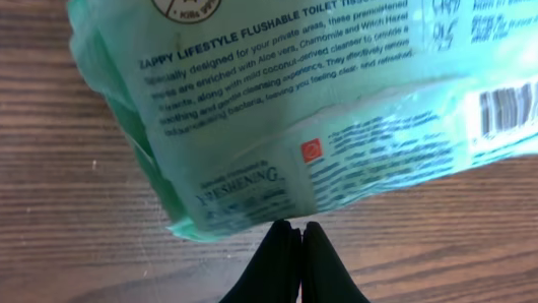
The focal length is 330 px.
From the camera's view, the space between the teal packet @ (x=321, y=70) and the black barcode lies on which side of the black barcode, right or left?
left
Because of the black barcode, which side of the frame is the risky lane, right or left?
right
